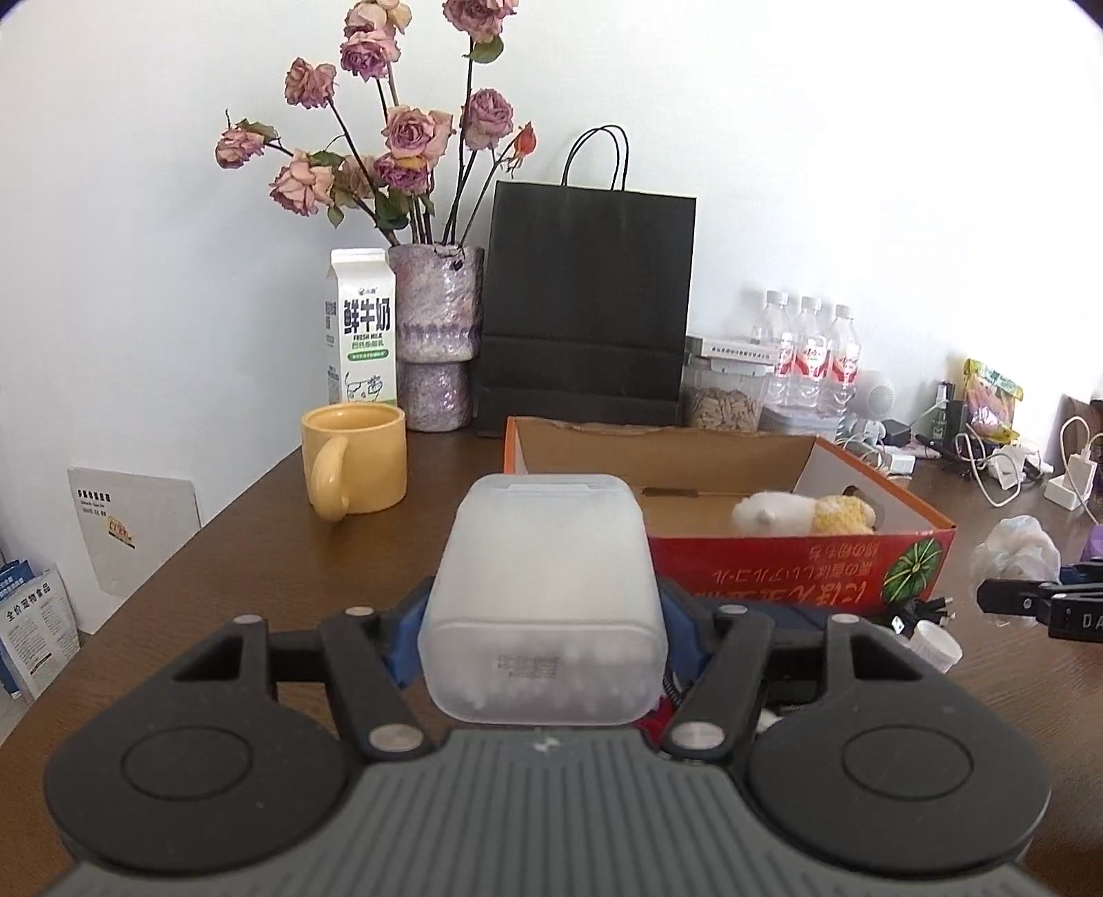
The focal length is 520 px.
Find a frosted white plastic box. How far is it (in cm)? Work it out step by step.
Pixel: (545, 601)
Endpoints: (429, 599), (660, 601)
Apparent span = √((660 - 429)² + (601 - 599)²) = 231 px
Physical span ≈ 5.2 cm
Depth = focal length · physical span / apparent span = 520 · 5.2 / 231 = 11.7 cm
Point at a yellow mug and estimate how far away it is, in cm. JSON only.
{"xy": [356, 459], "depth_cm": 39.7}
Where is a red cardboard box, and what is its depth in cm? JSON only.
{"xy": [793, 563], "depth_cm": 27.7}
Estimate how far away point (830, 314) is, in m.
0.690
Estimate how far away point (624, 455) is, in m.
0.486
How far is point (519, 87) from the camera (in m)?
0.596
